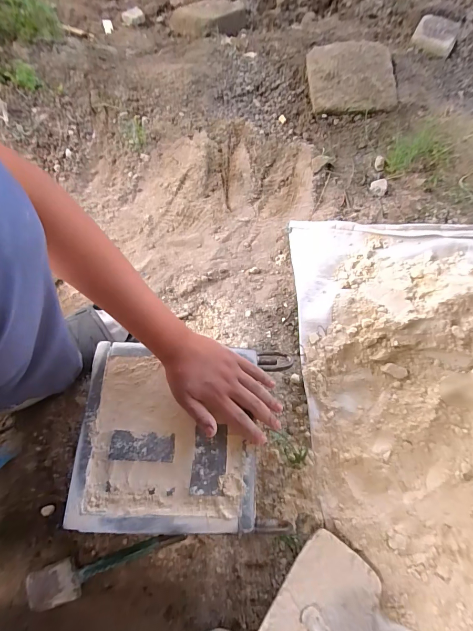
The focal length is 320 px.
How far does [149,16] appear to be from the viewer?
4.141 ft

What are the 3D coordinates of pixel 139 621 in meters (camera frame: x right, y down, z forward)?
(-0.144, 0.453, 0.473)

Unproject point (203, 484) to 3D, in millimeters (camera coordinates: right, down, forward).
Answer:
(-44, 225, 425)

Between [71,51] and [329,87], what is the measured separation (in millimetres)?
648

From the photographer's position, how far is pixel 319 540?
47.1 centimetres

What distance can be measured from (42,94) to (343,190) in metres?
0.748

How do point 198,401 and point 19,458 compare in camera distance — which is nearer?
point 198,401

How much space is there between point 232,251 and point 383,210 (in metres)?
0.351

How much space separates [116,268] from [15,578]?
1.681 ft

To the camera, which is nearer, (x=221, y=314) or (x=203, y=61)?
(x=221, y=314)

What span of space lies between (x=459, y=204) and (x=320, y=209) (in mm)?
311

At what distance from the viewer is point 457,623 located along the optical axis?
0.463 meters

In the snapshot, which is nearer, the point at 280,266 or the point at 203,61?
the point at 280,266

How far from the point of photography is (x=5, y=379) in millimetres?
331

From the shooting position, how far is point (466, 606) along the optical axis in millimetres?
470

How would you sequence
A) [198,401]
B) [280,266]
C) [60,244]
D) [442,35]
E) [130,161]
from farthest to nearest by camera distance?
[442,35] > [130,161] > [280,266] > [198,401] > [60,244]

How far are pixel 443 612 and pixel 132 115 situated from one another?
1112 mm

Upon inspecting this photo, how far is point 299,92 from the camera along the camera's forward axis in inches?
31.68

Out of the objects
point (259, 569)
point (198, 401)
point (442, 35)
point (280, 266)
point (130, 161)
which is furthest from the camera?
point (442, 35)

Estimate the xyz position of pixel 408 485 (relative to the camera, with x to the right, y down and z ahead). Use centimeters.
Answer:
(29.1, 28.7, 53.9)

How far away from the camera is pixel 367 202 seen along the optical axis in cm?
72.3

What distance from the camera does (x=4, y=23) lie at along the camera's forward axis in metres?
0.800

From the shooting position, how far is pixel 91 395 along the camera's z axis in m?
0.451
